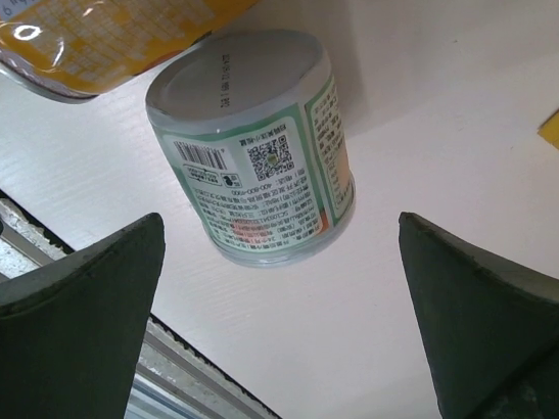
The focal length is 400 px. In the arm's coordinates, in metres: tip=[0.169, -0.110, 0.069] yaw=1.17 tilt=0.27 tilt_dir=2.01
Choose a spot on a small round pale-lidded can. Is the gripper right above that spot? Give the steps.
Small round pale-lidded can: pixel (243, 111)
Going straight down, the gripper lands at: (280, 224)
Gap right in the picture ≈ -0.010 m
Gap up in the picture ≈ 0.049 m
Picture right, in the arm's axes = (cos(yaw), sin(yaw)) = (cos(1.17), sin(1.17)) = (0.390, 0.921)
Picture up, in the arm's axes = (-sin(yaw), cos(yaw)) = (-0.921, 0.390)
Move = gap right · picture right + gap up · picture up = -0.010 · (0.390, 0.921) + 0.049 · (-0.921, 0.390) = (-0.049, 0.010) m
New position = tip + move = (0.169, -0.110) + (-0.049, 0.010) = (0.120, -0.100) m
Length of the move = √((-0.049)² + 0.010²) = 0.050 m
Lined up (within 0.02 m)? 0.050 ≥ 0.02, so no
